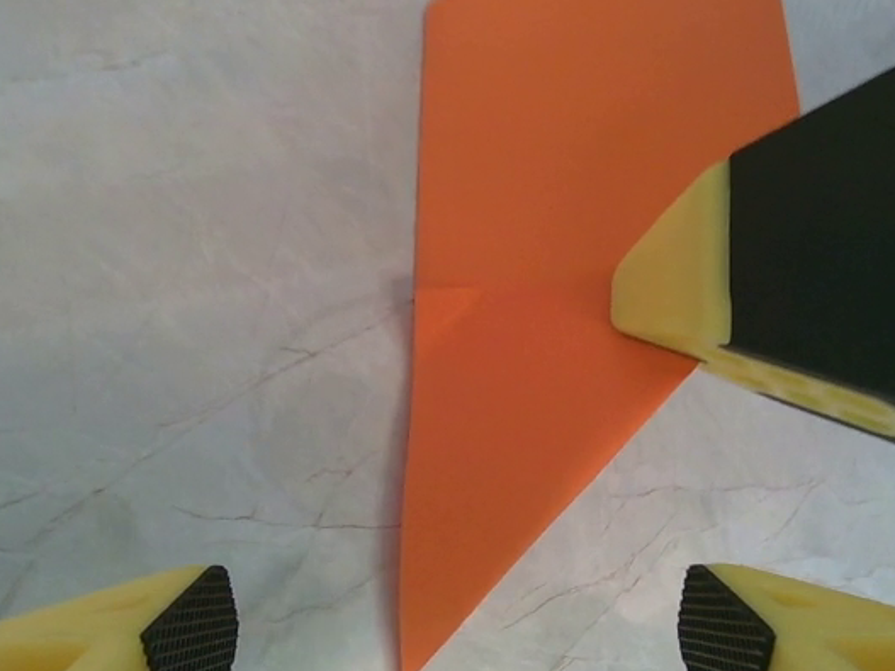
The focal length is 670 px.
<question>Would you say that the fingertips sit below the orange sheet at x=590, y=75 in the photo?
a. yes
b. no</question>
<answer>a</answer>
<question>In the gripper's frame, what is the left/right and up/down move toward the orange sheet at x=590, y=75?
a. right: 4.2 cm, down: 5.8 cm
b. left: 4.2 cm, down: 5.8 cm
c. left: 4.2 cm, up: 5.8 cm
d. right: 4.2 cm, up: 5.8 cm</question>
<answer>d</answer>
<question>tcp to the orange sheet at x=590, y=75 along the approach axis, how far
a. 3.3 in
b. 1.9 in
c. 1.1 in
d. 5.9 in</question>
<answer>d</answer>
